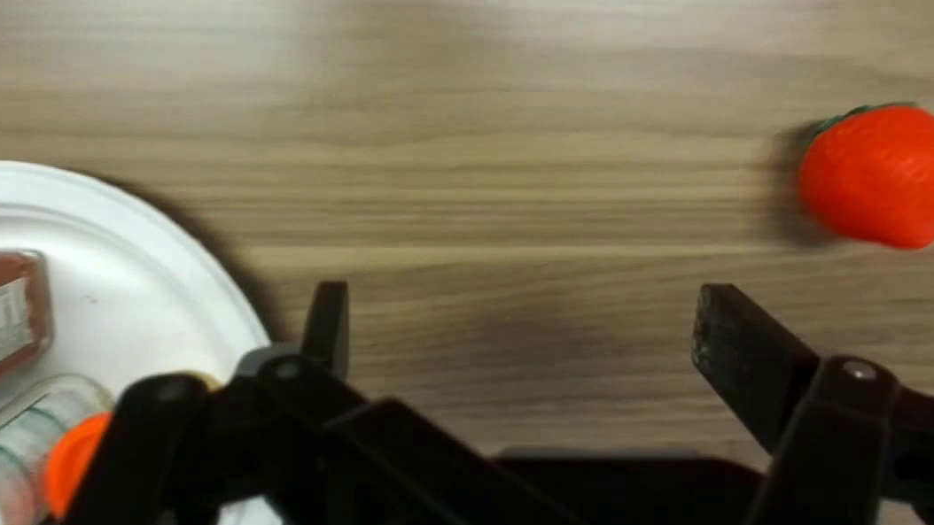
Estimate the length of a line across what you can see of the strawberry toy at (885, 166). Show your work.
Actual size ~ 4.4 cm
Edge pixels: (869, 241), (900, 103)
Size in the image = sqrt((900 - 869)**2 + (241 - 103)**2) = 141 px
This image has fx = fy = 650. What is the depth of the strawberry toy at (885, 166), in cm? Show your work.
Distance from the camera = focal length * actual size / size in the image = 650 * 4.4 / 141 = 20.3 cm
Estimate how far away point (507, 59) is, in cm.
23.9
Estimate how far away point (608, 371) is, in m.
0.257
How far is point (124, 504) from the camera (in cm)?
8.4
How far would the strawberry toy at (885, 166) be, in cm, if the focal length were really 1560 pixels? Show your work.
Distance from the camera = focal length * actual size / size in the image = 1560 * 4.4 / 141 = 48.7 cm
